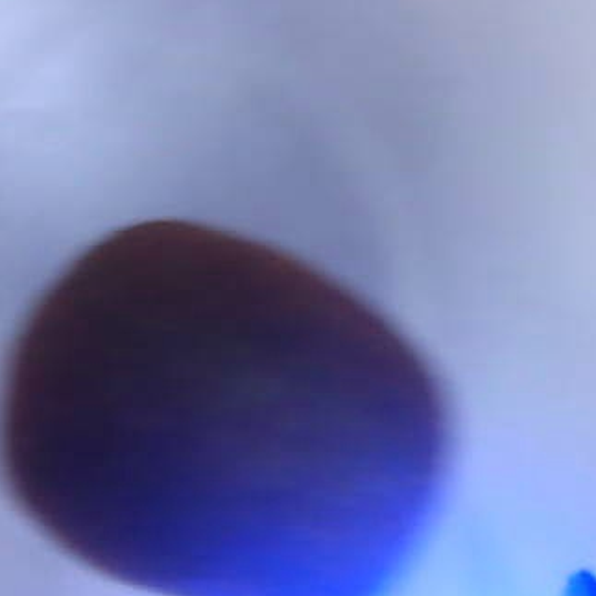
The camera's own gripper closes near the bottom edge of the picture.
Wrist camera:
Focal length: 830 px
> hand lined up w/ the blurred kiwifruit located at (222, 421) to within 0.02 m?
no
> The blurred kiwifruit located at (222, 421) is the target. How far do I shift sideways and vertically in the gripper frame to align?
left: 1.2 cm; down: 3.2 cm
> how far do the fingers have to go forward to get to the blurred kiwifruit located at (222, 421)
6.4 cm
